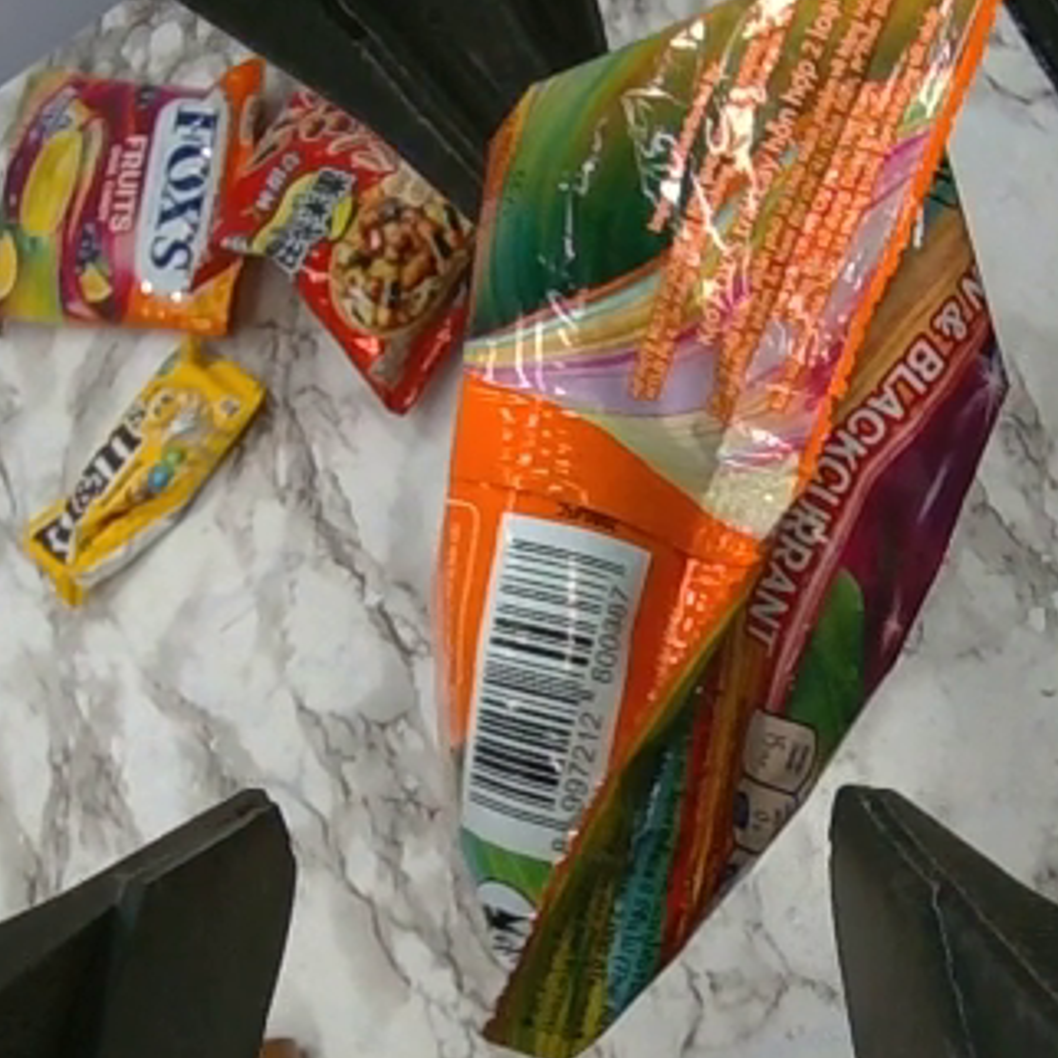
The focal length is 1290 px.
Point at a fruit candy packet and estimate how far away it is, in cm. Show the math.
Pixel: (721, 445)
Edges: (455, 453), (955, 509)
Span in the image = sqrt((955 - 455)^2 + (509 - 453)^2) = 503 px
True span: about 6.1 cm
Distance from the camera = focal length * true span / span in the image = 1290 * 6.1 / 503 = 15.6 cm
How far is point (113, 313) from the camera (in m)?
0.58
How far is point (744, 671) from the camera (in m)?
0.14
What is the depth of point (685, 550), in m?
0.14
